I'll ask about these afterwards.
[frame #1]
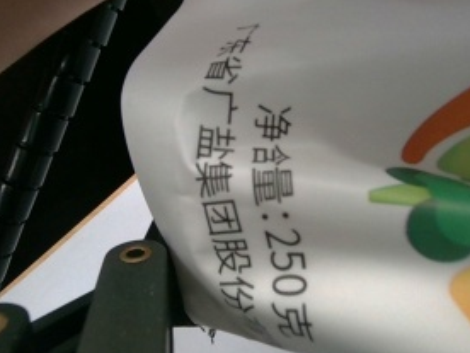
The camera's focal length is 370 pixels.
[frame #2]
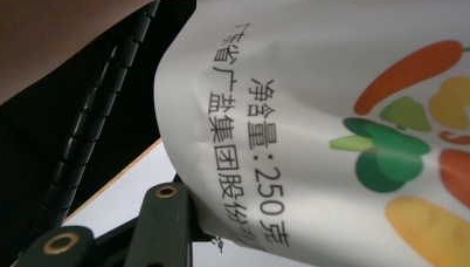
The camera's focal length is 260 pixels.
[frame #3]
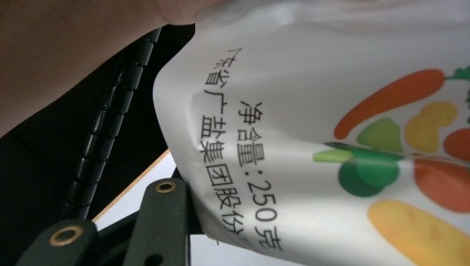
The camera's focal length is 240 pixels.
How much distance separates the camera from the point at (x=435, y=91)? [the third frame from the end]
2.5 inches

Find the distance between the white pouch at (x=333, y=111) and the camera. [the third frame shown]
2.6 inches

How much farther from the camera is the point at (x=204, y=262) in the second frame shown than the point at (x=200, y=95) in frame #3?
5.9 inches

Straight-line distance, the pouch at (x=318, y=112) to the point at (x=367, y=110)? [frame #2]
0.5 inches

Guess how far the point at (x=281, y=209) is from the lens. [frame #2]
2.6 inches

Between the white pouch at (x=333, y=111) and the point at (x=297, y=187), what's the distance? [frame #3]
0.9 inches

